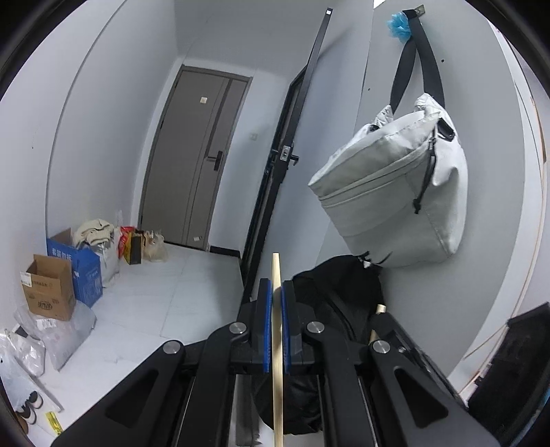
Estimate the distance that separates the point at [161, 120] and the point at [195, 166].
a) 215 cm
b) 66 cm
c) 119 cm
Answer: b) 66 cm
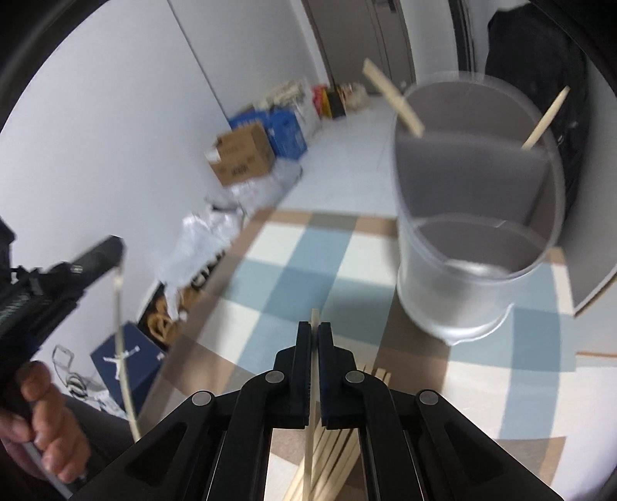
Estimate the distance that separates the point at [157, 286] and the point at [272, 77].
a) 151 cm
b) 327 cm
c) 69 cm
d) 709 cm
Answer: a) 151 cm
